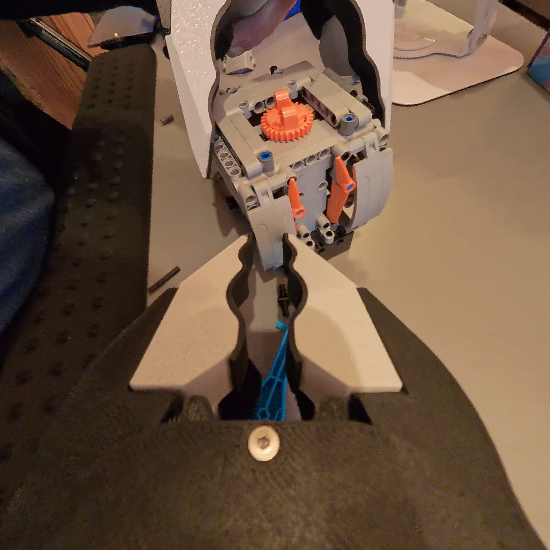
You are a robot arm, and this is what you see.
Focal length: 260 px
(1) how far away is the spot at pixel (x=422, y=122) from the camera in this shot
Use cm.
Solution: 27.5 cm
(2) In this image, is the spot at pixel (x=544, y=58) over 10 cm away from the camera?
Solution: yes
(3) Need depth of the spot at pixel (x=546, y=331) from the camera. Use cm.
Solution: 17.9 cm
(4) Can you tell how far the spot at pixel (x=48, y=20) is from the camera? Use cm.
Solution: 50.0 cm
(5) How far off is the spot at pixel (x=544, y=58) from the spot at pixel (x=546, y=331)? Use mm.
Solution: 290 mm
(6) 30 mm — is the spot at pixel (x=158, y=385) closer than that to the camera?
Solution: no
